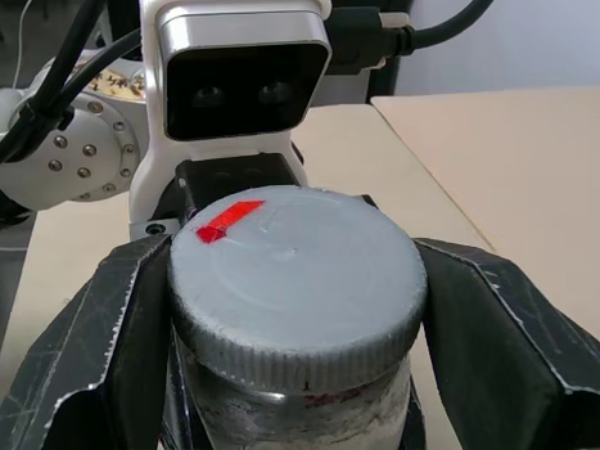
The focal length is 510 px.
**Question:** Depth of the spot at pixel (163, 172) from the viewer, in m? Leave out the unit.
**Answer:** 0.158

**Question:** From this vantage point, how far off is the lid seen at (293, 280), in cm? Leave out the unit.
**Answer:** 9.0

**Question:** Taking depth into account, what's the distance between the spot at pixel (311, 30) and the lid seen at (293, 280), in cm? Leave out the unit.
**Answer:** 6.8

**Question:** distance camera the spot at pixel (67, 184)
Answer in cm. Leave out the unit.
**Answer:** 22.7

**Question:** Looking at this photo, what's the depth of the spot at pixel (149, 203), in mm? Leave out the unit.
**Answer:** 164

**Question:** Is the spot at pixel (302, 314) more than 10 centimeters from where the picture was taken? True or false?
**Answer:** False

